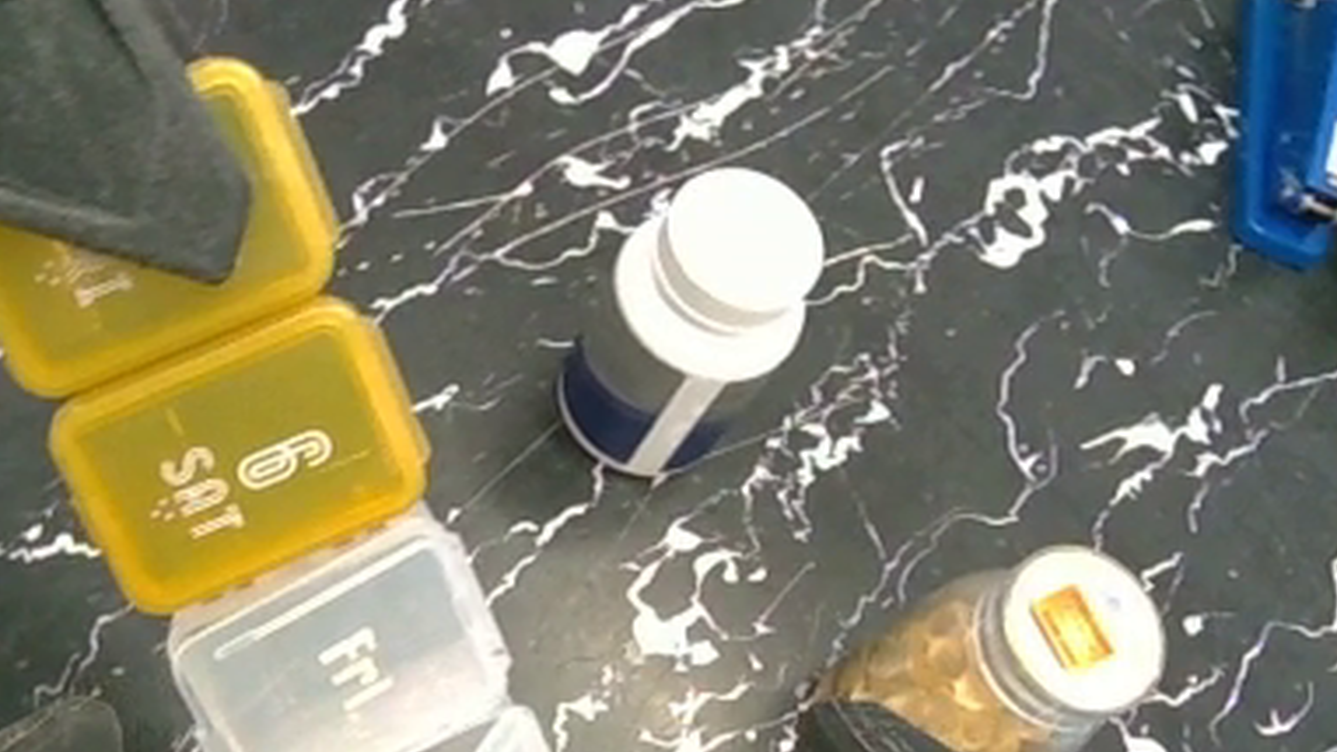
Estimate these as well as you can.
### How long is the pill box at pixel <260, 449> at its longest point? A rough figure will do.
close to 4 cm

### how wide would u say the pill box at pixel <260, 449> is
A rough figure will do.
It's about 3 cm across.

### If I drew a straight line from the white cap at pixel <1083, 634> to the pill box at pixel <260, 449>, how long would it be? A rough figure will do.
The distance is about 21 cm.

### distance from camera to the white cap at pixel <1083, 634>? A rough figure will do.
Estimated at 30 cm.

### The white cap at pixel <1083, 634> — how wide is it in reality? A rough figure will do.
roughly 4 cm

